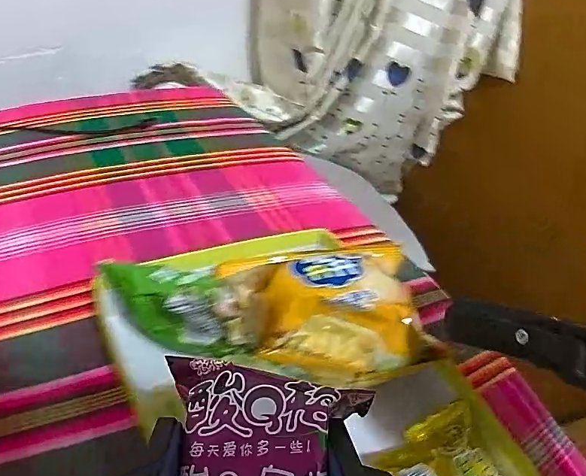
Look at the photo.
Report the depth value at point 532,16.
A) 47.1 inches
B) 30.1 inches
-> B
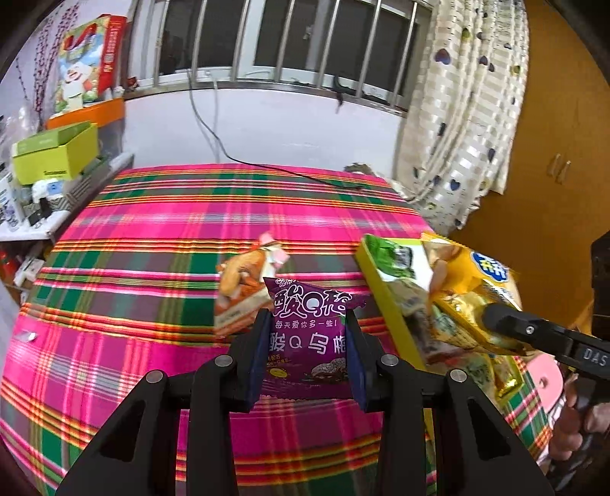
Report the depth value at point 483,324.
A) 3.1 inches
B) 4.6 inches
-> B
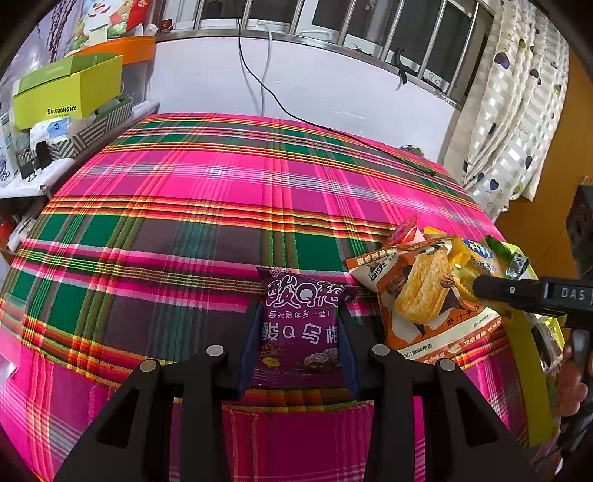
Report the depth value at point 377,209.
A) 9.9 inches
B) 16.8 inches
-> A
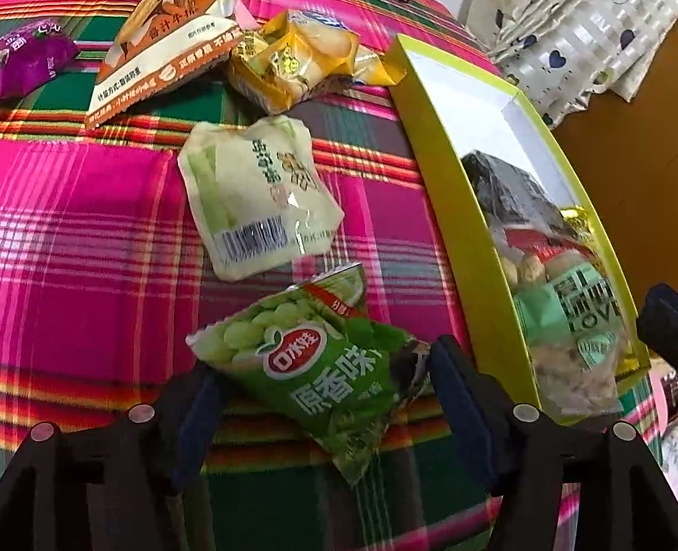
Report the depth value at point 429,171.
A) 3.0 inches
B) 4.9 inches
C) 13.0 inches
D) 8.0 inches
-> D
